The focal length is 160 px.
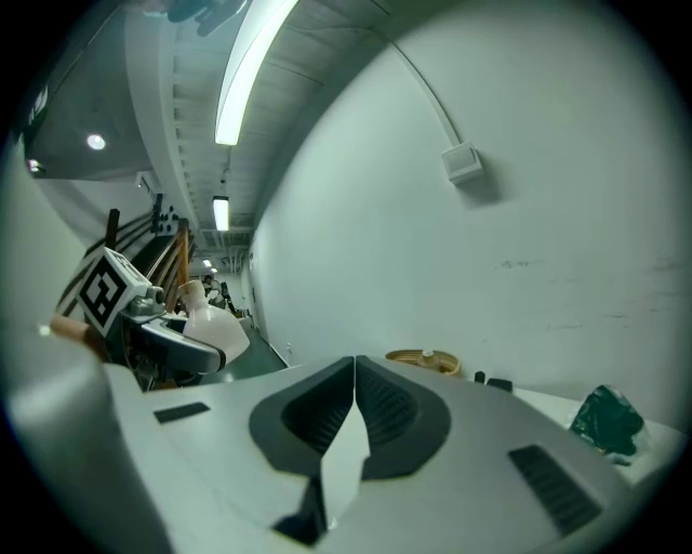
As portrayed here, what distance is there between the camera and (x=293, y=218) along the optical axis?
4.079 feet

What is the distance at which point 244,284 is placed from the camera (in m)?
4.17

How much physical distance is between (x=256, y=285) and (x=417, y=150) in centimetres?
333.4

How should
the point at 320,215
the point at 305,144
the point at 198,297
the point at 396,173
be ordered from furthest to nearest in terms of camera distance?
the point at 305,144 > the point at 320,215 > the point at 396,173 > the point at 198,297

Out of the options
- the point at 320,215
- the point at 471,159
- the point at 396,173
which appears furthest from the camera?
the point at 320,215

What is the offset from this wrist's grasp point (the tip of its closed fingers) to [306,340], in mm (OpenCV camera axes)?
(-330, 463, 1133)

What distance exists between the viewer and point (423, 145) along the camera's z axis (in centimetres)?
40.4

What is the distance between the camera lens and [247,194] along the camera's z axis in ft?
7.42

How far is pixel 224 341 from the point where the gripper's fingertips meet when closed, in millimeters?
131

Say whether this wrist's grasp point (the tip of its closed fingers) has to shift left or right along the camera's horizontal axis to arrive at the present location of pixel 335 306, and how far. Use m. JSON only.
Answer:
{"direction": "left", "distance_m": 0.061}

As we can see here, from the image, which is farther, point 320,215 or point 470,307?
point 320,215

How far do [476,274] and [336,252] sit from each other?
0.61m

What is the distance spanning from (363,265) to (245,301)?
475.6 cm

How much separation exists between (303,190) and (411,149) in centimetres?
85.3

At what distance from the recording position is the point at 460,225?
0.37 m

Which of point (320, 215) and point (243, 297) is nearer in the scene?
point (320, 215)

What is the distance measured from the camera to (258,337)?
3.38 m

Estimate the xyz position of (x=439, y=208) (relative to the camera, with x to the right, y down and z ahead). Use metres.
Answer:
(0.256, -0.191, 0.406)

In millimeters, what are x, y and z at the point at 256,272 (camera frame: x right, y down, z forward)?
(-1748, -75, 2877)

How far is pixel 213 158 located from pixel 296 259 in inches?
67.61

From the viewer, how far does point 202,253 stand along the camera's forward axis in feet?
11.67

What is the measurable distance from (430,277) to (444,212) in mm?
188

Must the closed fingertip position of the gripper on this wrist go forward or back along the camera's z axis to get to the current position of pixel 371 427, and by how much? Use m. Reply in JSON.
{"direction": "back", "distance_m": 0.032}

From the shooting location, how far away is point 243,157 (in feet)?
4.89

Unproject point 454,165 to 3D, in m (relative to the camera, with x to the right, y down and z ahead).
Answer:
(0.261, -0.273, 0.315)

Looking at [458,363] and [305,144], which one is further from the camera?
[305,144]

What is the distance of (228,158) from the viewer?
1.43 meters
